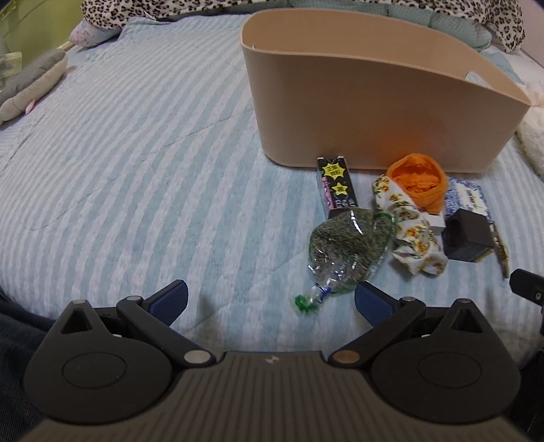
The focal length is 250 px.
Query: Estimate, in the real 3D scene, the distance from the spot at pixel (204, 158) to the dark star-printed box at pixel (337, 187). In metres, please. Roughly is fine. Tell me briefly.
Result: ~0.13 m
Query: Estimate, in the real 3D scene, the distance from the crushed plastic bottle at pixel (347, 248) to the tan bin at pixel (374, 119). In metres, please. Roughly is fine. Tell me briefly.
Result: ~0.10 m
Query: Estimate, in the real 3D scene, the distance from the spot at pixel (282, 21) to the striped bedspread at pixel (136, 170). In metres, please. Roughly is fine. Tell me briefly.
Result: ~0.25 m
Query: Estimate, in the real 3D scene, the distance from the spot at pixel (315, 315) to the spot at pixel (118, 161). In metres, please. Roughly is fine. Tell me briefly.
Result: ~0.26 m
